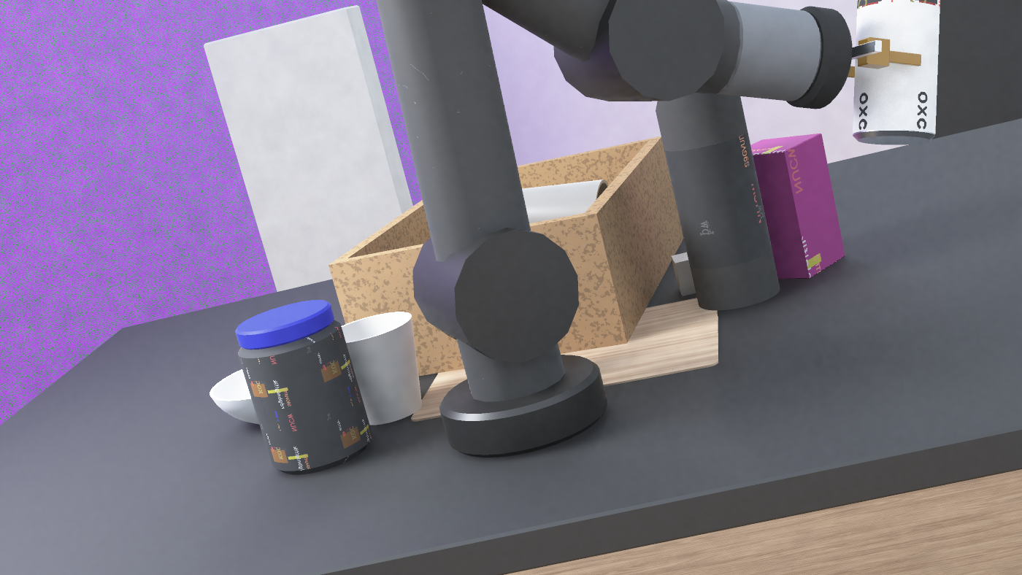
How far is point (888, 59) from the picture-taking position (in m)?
1.012

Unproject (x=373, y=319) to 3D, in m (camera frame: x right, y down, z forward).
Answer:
(-0.121, 0.028, 1.131)

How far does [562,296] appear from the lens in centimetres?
93.4

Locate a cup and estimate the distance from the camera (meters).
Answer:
(385,365), 1.070 meters

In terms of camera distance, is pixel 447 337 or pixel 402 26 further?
pixel 447 337

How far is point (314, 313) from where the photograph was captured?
1.002m

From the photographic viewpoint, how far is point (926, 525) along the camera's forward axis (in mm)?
2370

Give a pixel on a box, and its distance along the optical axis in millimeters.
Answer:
(798, 204), 1187 millimeters

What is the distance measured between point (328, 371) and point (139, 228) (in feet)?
8.910

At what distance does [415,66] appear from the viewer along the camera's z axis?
90.2 cm

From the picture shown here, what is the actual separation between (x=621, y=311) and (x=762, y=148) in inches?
8.64

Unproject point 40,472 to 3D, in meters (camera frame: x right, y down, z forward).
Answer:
(-0.442, 0.174, 1.209)

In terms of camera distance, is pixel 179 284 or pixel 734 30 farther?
pixel 179 284

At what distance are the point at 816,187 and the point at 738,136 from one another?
0.123 metres

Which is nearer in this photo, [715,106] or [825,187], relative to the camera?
[715,106]

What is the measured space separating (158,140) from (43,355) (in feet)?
2.267

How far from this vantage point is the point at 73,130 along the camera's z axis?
3420 millimetres

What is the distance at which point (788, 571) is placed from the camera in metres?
2.329

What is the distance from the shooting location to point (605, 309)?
3.724ft
